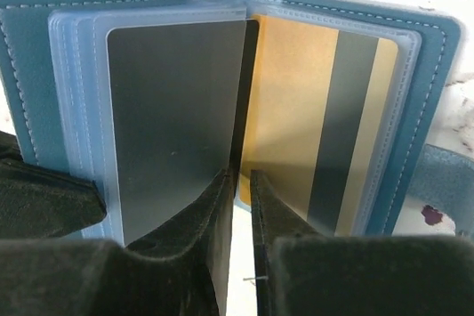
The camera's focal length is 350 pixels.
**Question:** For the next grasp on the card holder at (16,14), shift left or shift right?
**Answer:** left

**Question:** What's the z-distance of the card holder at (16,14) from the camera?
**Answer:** 3 inches

